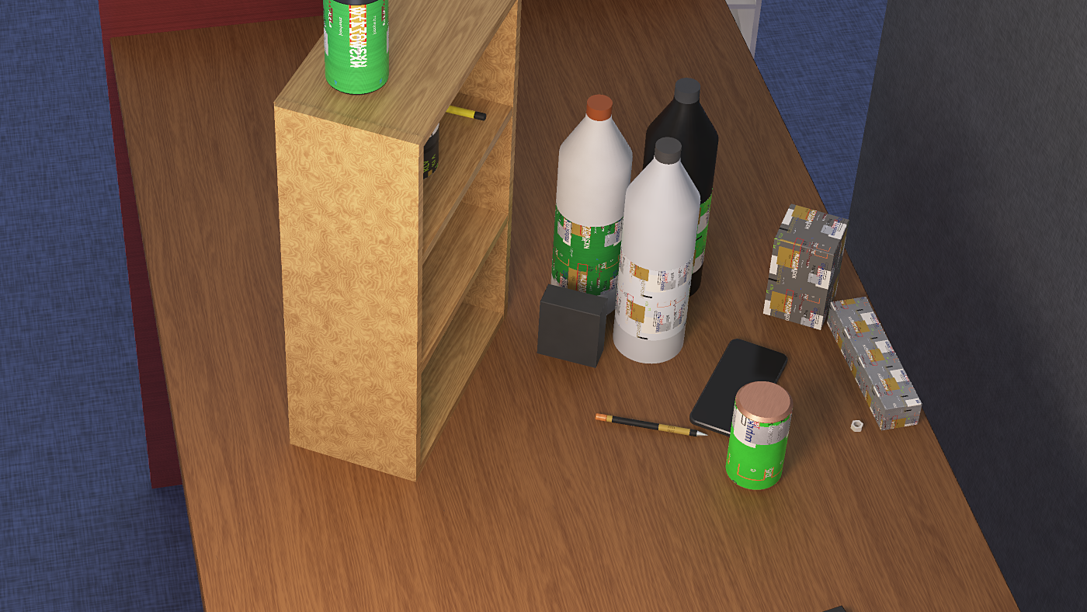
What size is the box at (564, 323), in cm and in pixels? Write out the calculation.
Physical span ≈ 8.1 cm
Endpoints: (539, 317), (604, 333)
Apparent span = sqrt((604 - 539)^2 + (333 - 317)^2) = 67 px
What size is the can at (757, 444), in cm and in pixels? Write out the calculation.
Physical span ≈ 13.3 cm
Endpoints: (751, 489), (767, 381)
Apparent span = sqrt((767 - 751)^2 + (489 - 381)^2) = 109 px
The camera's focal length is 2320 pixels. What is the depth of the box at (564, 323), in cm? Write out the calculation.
Distance from the camera = focal length * physical span / apparent span = 2320 * 8.1 / 67 = 280.5 cm
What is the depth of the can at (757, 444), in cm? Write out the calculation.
Distance from the camera = focal length * physical span / apparent span = 2320 * 13.3 / 109 = 283.1 cm
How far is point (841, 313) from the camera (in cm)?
286.8
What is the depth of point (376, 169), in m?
2.379
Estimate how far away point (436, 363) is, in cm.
280.8
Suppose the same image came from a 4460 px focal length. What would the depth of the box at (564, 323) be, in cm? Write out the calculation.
Distance from the camera = focal length * physical span / apparent span = 4460 * 8.1 / 67 = 539.2 cm
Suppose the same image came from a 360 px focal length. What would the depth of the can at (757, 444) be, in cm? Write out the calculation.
Distance from the camera = focal length * physical span / apparent span = 360 * 13.3 / 109 = 43.9 cm
